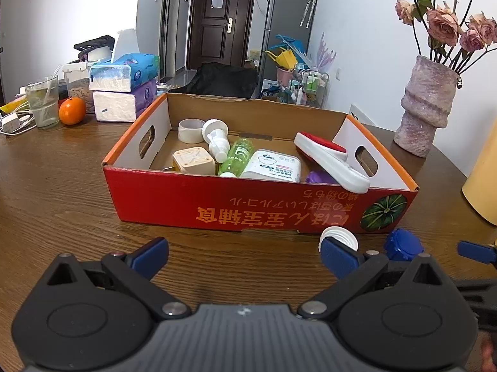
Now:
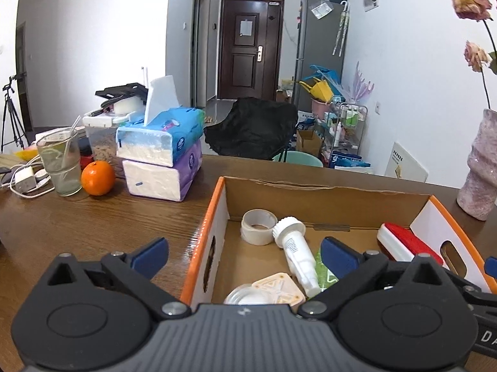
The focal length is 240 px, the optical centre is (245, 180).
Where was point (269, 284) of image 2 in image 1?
[188, 152]
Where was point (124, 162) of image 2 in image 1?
[94, 94]
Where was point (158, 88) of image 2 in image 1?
[123, 37]
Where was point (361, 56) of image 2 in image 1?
[327, 28]
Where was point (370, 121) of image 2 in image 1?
[331, 87]
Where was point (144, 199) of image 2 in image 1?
[108, 123]
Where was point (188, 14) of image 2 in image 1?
out of view
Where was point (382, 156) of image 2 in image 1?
hidden
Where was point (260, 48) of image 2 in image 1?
[230, 20]
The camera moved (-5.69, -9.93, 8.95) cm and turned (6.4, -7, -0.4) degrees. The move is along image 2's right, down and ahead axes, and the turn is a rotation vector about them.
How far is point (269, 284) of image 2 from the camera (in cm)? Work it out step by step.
In image 1: (188, 152)
Lens distortion: too large to triangulate
Depth ≈ 20.7 cm
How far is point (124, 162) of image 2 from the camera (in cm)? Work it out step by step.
In image 1: (94, 94)
Lens distortion: too large to triangulate
Depth ≈ 34.1 cm
